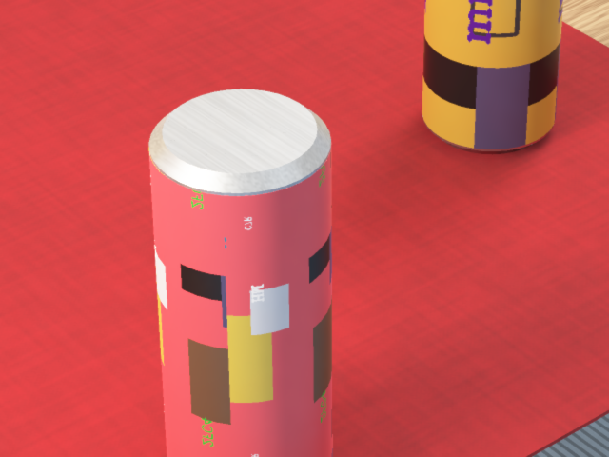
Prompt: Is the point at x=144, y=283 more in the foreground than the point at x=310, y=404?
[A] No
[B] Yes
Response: [A]

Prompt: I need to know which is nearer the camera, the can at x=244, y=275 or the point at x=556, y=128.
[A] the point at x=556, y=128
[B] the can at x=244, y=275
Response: [B]

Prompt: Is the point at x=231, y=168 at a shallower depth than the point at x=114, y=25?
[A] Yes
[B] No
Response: [A]

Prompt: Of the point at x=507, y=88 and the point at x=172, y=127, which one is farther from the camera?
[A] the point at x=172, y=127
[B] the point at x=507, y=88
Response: [B]

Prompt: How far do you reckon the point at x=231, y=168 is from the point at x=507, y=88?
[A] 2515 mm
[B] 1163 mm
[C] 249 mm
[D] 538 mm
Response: [C]

